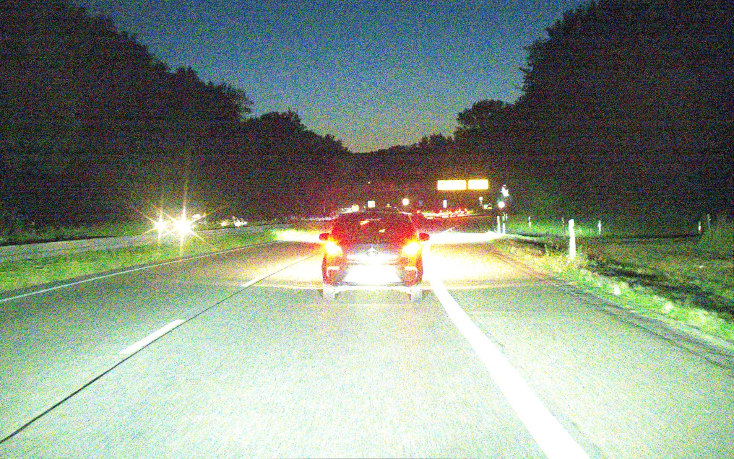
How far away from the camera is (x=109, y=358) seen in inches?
534

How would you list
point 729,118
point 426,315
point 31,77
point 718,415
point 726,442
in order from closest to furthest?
point 726,442, point 718,415, point 426,315, point 729,118, point 31,77

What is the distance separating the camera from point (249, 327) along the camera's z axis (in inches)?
679

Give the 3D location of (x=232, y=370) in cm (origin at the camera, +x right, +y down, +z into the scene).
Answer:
(-127, 139, 1264)

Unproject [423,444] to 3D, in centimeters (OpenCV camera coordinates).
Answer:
(39, 146, 873)

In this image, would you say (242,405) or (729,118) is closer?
(242,405)

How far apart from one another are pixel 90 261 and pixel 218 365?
1823cm

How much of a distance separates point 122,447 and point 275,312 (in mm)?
11088

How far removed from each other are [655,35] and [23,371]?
223ft

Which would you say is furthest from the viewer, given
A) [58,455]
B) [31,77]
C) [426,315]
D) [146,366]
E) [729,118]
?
[31,77]

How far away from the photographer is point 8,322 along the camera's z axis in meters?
18.0

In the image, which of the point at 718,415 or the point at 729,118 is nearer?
the point at 718,415

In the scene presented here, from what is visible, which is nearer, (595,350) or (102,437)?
(102,437)

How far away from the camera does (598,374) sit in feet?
41.1

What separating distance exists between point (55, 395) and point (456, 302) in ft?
39.3

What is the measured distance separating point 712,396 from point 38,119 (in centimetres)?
6905

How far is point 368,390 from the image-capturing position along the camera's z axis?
11305 millimetres

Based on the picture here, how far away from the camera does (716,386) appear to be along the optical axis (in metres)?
11.8

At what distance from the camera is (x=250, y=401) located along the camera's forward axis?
34.5 feet

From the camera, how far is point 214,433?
9185 mm

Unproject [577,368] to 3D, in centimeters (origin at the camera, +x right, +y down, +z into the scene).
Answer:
(211, 142, 1296)

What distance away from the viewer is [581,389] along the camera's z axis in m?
11.5

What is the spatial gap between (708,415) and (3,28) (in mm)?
69111
